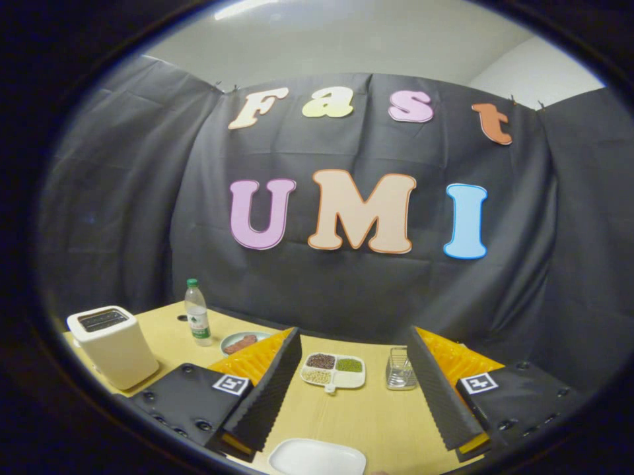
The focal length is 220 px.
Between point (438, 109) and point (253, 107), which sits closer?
point (438, 109)

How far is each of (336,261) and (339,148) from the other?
1.530ft

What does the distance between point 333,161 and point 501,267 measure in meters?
0.756

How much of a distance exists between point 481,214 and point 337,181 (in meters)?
0.534

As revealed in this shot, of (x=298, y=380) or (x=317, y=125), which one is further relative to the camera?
(x=317, y=125)

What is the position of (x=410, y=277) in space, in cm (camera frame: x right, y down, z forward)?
(30.7, 15.3, 65.9)

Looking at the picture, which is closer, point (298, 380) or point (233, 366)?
point (233, 366)

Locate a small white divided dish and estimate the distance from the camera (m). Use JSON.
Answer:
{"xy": [332, 371], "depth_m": 0.444}

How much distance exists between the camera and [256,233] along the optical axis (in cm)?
80.1

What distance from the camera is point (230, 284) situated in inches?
32.78

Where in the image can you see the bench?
[354, 415]

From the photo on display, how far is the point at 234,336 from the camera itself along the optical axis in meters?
0.577

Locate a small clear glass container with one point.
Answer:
(400,371)

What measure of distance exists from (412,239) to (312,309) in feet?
1.486

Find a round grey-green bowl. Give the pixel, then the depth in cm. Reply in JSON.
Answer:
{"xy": [242, 342], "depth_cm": 54.8}

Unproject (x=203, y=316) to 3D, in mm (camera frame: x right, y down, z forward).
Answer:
(-339, 247, 523)

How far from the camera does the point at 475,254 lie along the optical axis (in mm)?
599

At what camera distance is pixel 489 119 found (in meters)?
0.588

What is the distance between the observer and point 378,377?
0.428 m

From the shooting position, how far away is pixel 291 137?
0.779 m

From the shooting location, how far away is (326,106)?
0.756m

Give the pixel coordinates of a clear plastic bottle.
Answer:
(197, 321)

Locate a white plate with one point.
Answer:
(317, 457)
